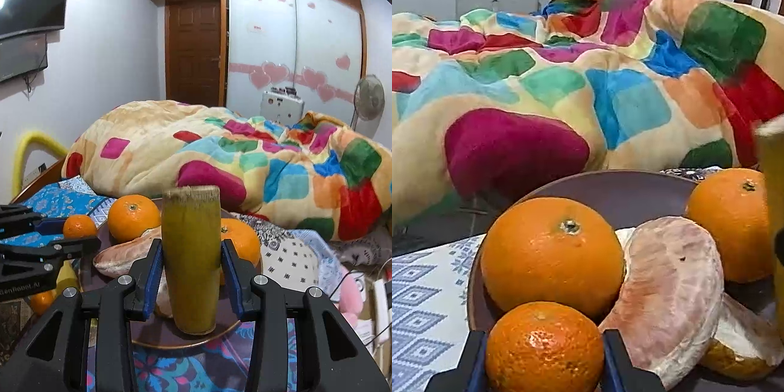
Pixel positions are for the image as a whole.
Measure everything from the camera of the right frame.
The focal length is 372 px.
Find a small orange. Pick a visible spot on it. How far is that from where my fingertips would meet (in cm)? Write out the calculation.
Where the fingertips would meet: pixel (545, 343), depth ≈ 13.1 cm
Small orange: pixel (544, 358), depth ≈ 9.7 cm
Ahead = object depth - fingertip depth = 9.7 - 13.1 = -3.4 cm
Right of the fingertips ≈ -0.1 cm
Down from the fingertips ≈ -0.5 cm
Distance = √(ahead² + right² + down²) = √((-3.4)² + (-0.1)² + (-0.5)²) = 3.4 cm
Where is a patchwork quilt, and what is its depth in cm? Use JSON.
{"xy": [437, 110], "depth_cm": 34.0}
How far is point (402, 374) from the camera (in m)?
0.158
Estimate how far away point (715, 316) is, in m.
0.134
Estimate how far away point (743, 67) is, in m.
0.501
